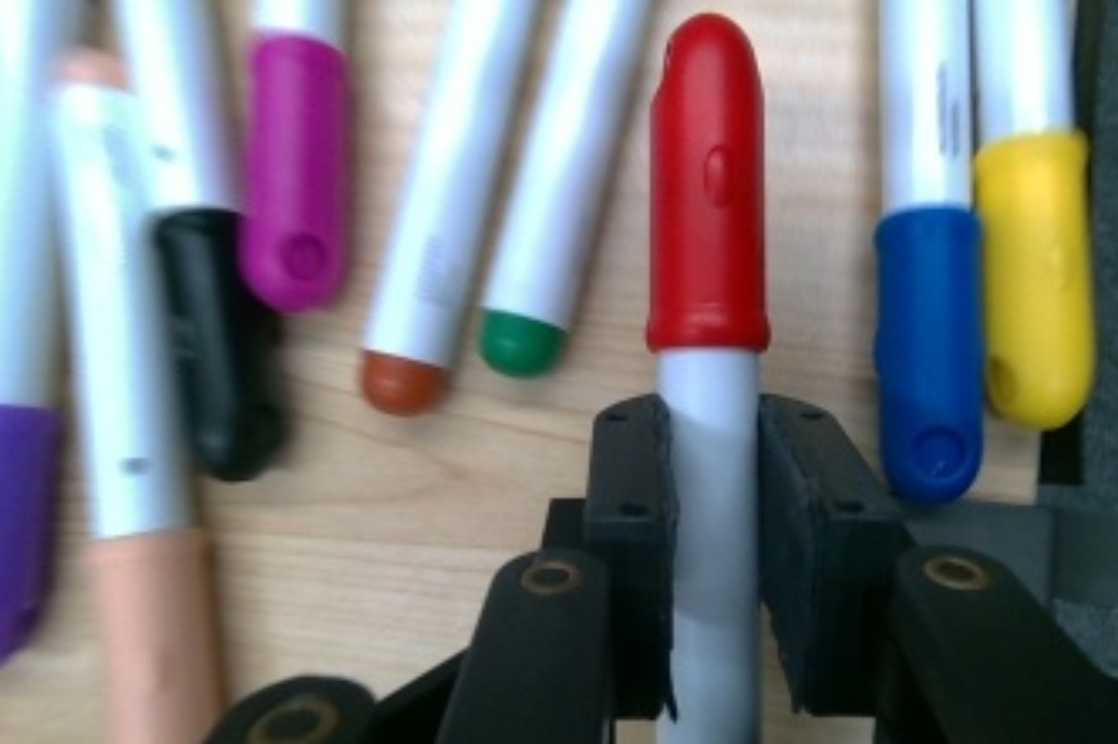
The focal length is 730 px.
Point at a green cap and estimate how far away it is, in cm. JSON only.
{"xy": [520, 345], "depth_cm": 12.4}
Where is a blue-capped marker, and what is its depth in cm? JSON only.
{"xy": [927, 233], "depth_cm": 11.6}
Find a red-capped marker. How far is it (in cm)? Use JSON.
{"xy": [708, 328], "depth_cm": 9.1}
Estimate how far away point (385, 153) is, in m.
0.14
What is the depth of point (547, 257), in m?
0.13
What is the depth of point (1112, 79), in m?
0.77
